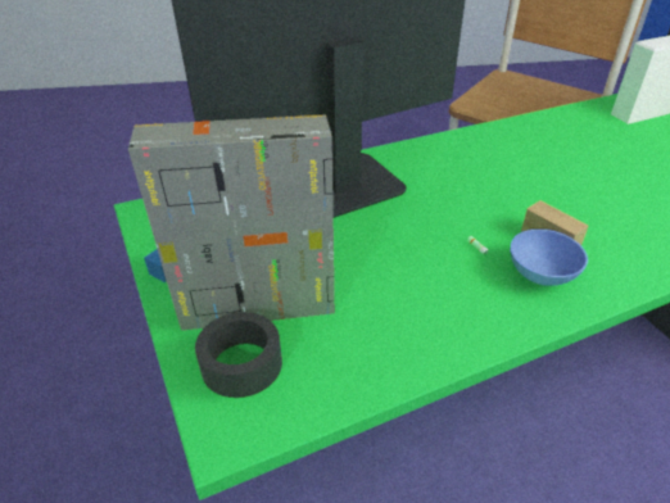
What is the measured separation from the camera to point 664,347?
1593mm

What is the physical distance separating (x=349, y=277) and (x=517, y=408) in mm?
812

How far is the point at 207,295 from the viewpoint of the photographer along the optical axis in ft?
2.52

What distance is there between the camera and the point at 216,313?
793 millimetres

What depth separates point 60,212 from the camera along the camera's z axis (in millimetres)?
2152

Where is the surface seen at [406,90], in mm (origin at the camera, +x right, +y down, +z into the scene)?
(132, -297, 1038)

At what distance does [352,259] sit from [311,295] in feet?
0.49

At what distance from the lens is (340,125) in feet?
3.20

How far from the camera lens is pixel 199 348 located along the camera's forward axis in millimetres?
716

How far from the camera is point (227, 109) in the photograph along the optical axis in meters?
0.89

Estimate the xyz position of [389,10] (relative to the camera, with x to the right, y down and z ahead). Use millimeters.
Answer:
(90, -393, 930)

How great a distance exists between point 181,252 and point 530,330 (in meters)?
0.50

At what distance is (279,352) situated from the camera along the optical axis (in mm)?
724

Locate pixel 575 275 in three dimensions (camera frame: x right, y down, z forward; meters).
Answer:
(0.368, 0.036, 0.826)

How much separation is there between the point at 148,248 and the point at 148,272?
0.208 feet

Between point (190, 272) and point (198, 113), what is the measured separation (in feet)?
0.88

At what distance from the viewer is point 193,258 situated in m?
0.73
